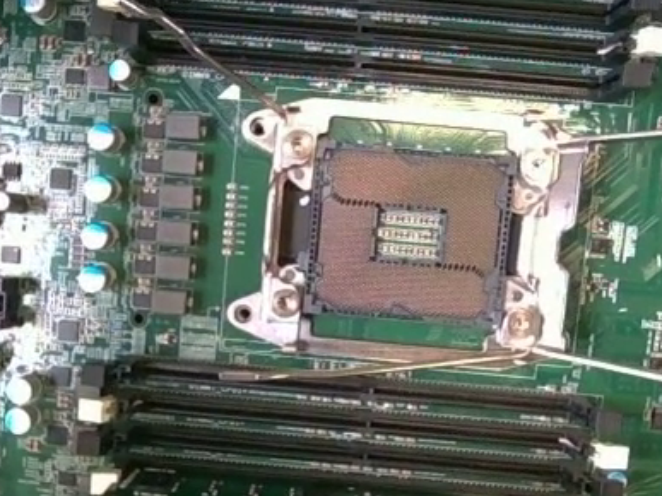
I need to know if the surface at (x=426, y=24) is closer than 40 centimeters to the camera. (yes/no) yes
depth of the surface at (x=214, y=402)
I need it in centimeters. 20.4
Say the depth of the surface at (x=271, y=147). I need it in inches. 8.0
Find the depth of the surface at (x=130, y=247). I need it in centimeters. 20.6
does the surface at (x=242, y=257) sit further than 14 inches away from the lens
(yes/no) no
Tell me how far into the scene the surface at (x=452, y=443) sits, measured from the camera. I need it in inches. 8.1
